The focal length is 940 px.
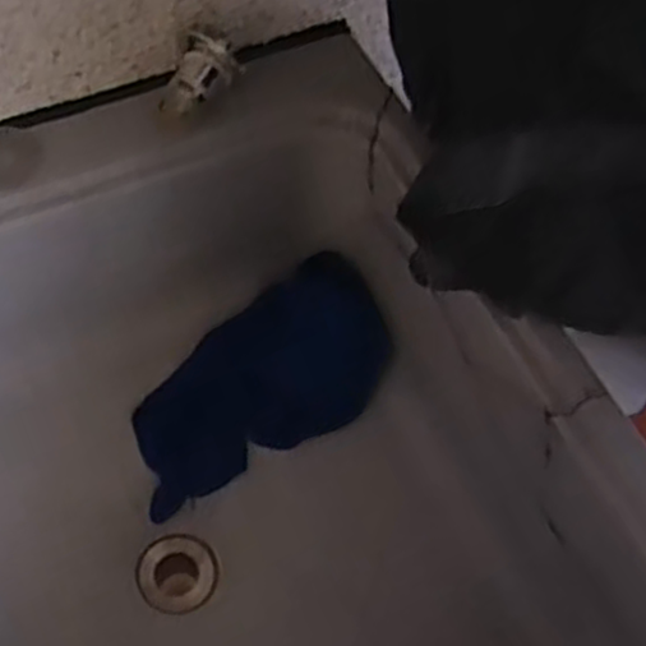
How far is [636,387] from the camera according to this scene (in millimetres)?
977

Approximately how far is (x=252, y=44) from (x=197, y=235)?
0.168 meters

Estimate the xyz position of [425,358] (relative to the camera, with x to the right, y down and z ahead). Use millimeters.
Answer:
(81, 29, 759)

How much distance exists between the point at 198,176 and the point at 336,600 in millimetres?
361

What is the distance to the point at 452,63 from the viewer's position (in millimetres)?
512

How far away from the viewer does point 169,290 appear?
826 millimetres

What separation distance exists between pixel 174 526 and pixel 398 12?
43.6 cm

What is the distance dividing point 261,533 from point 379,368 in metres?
0.174

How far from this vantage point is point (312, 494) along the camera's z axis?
0.777m

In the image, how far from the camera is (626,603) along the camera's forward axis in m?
0.604

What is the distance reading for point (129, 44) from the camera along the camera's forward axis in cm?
69.2

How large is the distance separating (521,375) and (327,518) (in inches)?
8.48

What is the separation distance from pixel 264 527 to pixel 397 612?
125mm

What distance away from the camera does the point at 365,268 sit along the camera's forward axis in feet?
2.672

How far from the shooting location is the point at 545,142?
51.7 cm

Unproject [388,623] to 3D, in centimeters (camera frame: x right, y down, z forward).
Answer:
(4.9, 22.9, 71.1)

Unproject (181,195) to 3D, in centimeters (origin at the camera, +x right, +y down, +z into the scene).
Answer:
(-12.0, -10.7, 78.7)

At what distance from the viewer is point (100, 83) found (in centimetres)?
70.6
